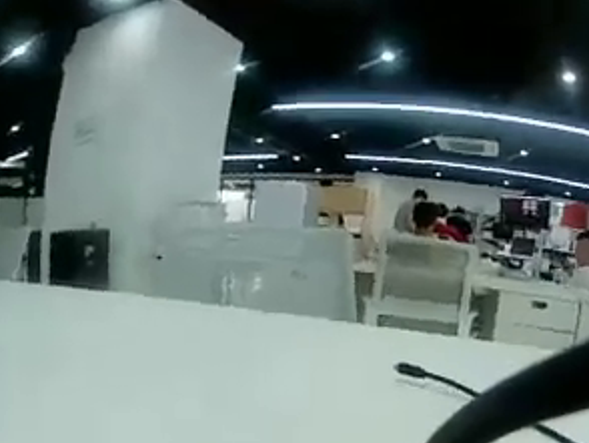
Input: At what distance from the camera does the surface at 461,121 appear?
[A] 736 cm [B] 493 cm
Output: [B]
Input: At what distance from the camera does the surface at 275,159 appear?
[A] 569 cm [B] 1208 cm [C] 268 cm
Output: [A]
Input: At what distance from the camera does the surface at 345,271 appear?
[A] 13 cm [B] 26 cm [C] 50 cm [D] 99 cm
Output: [D]
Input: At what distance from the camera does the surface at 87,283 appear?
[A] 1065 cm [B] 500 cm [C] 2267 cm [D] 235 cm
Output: [D]
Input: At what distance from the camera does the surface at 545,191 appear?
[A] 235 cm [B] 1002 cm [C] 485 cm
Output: [C]
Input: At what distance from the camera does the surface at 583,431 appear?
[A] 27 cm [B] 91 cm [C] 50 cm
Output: [A]
